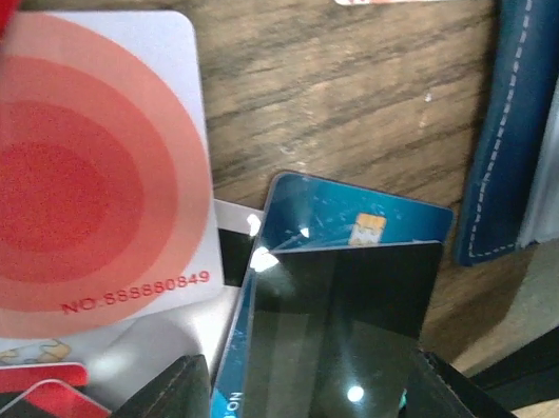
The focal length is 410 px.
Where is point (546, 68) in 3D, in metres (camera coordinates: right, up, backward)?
(0.062, 0.032, -0.092)

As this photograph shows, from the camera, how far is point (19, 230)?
69mm

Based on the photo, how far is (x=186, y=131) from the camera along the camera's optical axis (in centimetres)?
7.3

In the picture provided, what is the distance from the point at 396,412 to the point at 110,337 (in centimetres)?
9.7

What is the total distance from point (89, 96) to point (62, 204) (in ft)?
0.060

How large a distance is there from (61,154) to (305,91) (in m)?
0.043

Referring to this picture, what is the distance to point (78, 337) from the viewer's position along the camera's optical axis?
8.1 centimetres

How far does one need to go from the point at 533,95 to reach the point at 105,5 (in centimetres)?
9.0

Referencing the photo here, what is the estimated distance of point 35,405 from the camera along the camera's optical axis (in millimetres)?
82

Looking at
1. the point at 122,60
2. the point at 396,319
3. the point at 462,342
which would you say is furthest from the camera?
the point at 462,342

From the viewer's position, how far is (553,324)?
0.502ft

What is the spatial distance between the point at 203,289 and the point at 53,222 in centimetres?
3.1

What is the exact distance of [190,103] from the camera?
2.82 inches

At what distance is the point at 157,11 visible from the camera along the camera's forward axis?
65 millimetres

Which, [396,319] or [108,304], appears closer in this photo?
[108,304]

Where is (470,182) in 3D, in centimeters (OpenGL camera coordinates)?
(4.9, 0.7, -10.3)

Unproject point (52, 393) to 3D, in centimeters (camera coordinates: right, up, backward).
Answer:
(-4.5, -3.6, -8.2)

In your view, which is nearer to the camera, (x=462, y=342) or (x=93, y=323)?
(x=93, y=323)

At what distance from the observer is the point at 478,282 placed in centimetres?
12.4

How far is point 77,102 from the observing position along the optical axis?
65mm

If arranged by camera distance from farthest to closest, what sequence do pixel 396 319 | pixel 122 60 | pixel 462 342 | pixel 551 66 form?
pixel 462 342
pixel 396 319
pixel 551 66
pixel 122 60

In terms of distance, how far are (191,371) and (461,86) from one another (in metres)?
0.087

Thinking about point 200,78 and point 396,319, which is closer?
point 200,78
